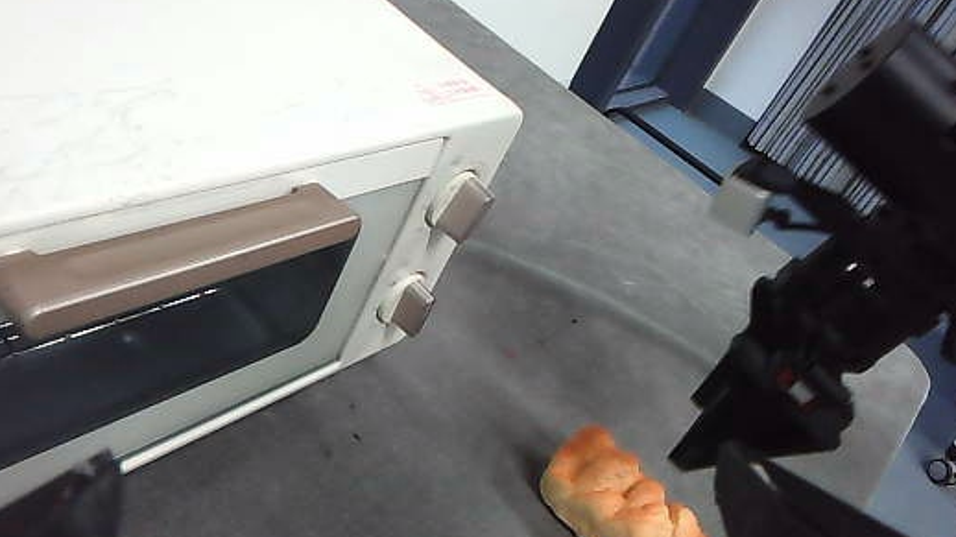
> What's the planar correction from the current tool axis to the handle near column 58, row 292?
Go 10.6 centimeters to the left and 2.0 centimeters down.
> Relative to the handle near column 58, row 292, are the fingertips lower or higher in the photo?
In the photo, the fingertips appear lower than the handle near column 58, row 292.
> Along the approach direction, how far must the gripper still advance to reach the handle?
12.0 centimeters forward.
